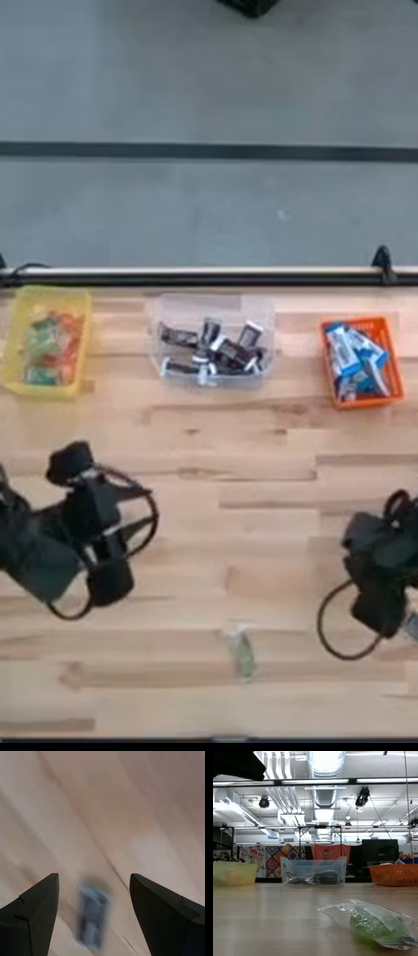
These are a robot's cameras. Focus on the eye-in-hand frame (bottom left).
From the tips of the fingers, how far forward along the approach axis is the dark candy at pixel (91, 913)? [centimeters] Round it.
5

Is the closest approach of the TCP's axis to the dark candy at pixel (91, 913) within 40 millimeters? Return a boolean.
False

